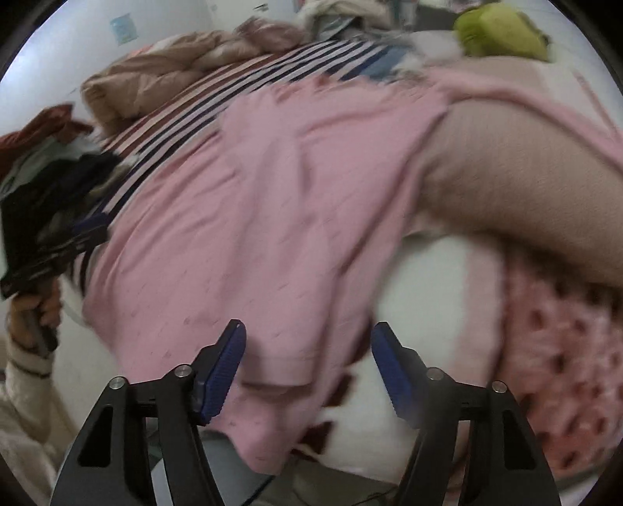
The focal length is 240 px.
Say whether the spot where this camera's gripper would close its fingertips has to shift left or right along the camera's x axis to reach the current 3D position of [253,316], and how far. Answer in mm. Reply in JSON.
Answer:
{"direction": "left", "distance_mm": 33}

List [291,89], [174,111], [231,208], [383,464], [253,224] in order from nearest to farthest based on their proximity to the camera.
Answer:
1. [383,464]
2. [253,224]
3. [231,208]
4. [291,89]
5. [174,111]

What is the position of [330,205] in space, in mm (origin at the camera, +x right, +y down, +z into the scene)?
(17, -42, 163)

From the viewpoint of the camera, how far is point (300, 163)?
0.21 m

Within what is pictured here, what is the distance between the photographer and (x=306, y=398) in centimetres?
12.2

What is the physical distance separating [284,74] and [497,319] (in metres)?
0.71

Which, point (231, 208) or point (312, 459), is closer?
point (312, 459)

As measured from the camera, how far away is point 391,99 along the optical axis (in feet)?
1.01

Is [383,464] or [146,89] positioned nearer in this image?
[383,464]

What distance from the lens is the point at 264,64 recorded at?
64.1cm

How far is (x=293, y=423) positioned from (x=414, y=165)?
0.19 m

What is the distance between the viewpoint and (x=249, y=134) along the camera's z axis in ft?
0.92

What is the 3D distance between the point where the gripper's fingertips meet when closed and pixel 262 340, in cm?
2.7

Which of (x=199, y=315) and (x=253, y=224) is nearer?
(x=199, y=315)

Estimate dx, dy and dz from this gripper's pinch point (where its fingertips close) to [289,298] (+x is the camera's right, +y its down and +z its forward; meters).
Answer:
(-0.010, -0.017, 0.008)

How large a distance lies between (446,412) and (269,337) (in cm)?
10.0

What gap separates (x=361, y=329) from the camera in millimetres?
137

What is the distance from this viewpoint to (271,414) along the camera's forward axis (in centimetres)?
11.5

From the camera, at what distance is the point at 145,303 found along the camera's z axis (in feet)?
0.59

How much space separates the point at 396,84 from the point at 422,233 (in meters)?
0.42

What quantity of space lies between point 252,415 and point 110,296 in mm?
200

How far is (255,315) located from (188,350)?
0.06 metres

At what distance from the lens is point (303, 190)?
19.0cm

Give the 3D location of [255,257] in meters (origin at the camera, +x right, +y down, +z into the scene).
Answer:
(-0.036, -0.006, 0.167)

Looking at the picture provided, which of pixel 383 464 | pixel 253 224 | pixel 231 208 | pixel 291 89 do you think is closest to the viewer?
pixel 383 464

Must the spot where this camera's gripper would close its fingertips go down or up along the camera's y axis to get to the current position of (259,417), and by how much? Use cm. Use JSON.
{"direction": "down", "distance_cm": 5.0}

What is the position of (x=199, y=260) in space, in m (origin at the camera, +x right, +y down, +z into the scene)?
(-0.090, -0.003, 0.188)
